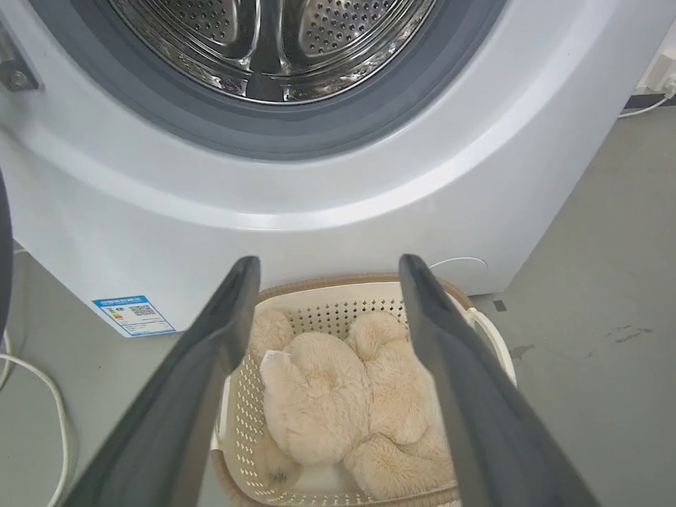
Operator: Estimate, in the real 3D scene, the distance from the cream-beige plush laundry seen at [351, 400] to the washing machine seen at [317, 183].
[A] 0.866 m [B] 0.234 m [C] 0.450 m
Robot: B
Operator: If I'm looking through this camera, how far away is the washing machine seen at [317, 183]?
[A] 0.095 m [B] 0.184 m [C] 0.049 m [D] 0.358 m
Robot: D
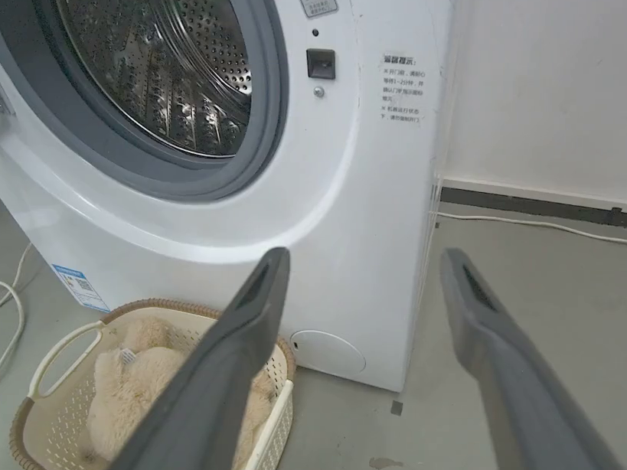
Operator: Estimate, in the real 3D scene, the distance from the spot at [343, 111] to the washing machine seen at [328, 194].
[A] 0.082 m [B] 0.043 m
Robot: A
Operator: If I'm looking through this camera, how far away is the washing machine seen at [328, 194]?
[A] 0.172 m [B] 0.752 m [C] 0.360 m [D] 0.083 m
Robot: C
